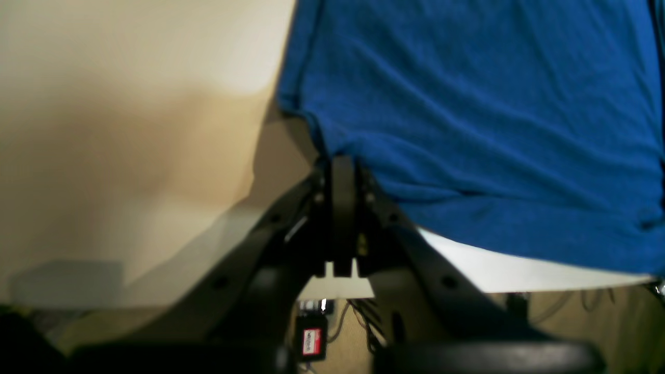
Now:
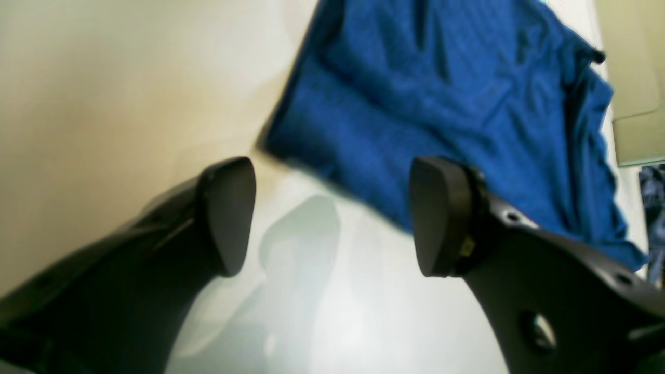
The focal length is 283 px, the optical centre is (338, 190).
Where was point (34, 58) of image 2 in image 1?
out of view
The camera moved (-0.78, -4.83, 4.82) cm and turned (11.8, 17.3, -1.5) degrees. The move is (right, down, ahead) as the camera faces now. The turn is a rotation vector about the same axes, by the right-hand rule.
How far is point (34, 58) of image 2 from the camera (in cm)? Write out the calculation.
In image 1: out of view, so can't triangulate
Depth ≈ 9.5 cm
